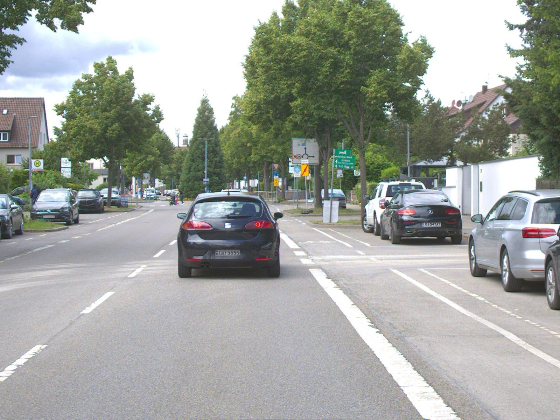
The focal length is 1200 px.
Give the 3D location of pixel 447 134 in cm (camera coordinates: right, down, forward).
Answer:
(866, -388, 6198)

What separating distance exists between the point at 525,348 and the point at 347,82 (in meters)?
33.6

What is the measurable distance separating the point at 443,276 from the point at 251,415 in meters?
12.6

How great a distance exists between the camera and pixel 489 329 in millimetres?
13102

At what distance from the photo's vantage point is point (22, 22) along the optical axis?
103 ft

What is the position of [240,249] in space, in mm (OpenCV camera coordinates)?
(-620, 630, 19104)

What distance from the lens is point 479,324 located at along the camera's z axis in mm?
13537

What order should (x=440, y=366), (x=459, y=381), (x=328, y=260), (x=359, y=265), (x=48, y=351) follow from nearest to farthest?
(x=459, y=381) < (x=440, y=366) < (x=48, y=351) < (x=359, y=265) < (x=328, y=260)

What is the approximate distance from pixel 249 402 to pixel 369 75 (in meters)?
38.2

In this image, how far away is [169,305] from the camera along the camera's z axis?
15.8 meters

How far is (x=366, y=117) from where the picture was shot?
151 feet

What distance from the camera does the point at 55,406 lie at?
8.44 meters

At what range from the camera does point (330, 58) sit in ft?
147

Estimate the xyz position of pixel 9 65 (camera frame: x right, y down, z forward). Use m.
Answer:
(-7.04, -3.74, 31.22)

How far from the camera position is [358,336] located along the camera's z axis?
12514mm

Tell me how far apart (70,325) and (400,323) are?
12.2 feet

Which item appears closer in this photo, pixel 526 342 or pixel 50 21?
pixel 526 342

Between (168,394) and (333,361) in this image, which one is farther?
(333,361)

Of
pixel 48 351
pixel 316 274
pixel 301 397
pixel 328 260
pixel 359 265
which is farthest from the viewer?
pixel 328 260

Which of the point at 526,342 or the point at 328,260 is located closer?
the point at 526,342

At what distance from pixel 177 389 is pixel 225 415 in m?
1.05

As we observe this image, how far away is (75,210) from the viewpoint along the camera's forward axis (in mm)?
52110

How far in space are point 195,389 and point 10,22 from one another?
2392 centimetres
